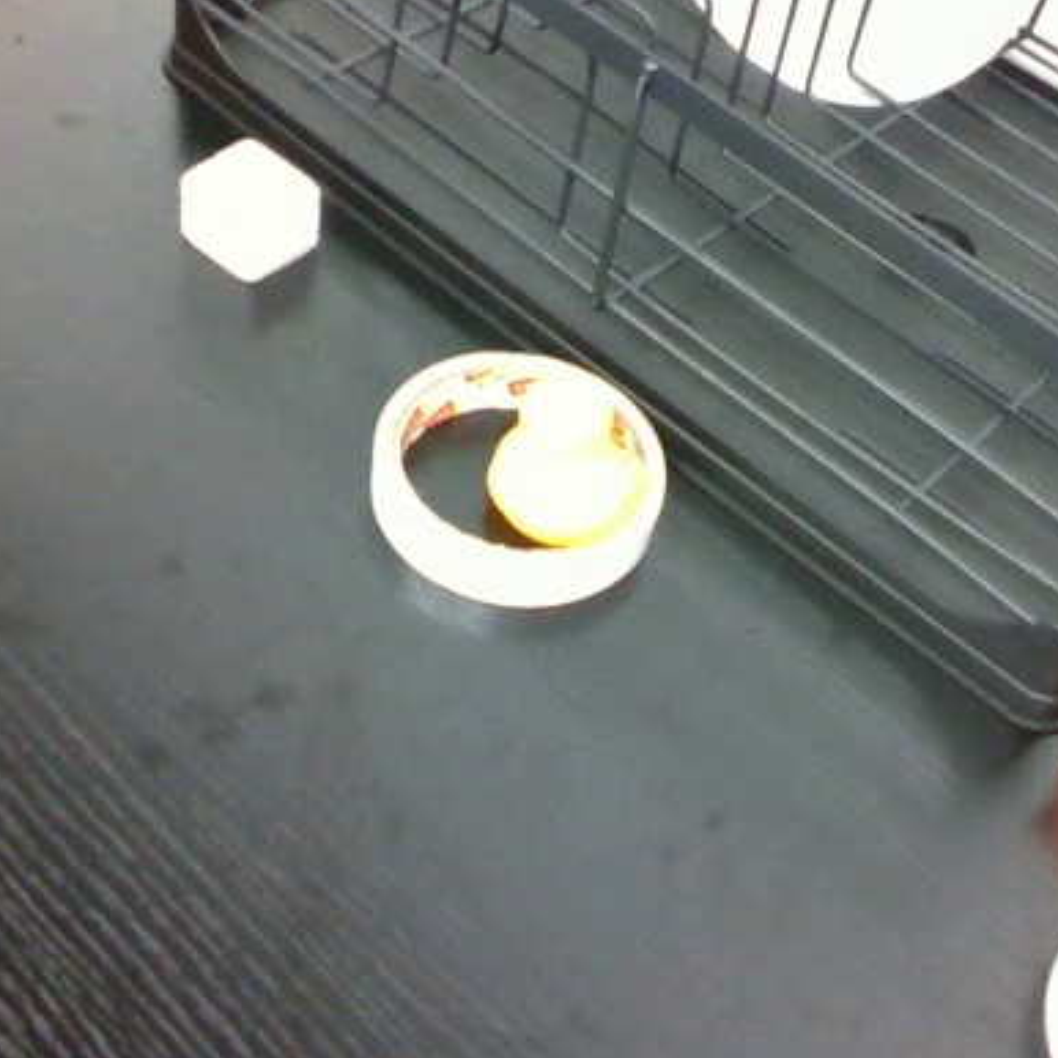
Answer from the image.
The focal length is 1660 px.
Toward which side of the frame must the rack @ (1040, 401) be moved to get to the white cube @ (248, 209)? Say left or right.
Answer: Left
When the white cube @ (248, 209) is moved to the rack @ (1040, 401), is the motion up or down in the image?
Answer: Down
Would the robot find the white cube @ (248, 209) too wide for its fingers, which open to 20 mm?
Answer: Yes
